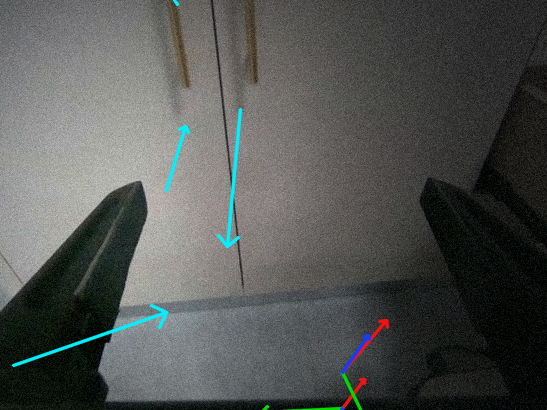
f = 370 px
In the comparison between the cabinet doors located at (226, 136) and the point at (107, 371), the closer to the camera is the cabinet doors located at (226, 136).
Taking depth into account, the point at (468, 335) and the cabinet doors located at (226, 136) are 660 millimeters apart.
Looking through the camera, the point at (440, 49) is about 478 millimeters away.
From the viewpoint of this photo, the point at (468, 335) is 788 millimeters away.
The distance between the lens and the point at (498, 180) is 605 millimeters.
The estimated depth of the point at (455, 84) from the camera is 513 millimeters.
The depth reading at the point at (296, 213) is 622 millimeters.
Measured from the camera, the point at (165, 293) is 707 millimeters away.
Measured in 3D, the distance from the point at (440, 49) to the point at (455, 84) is 60 millimeters.
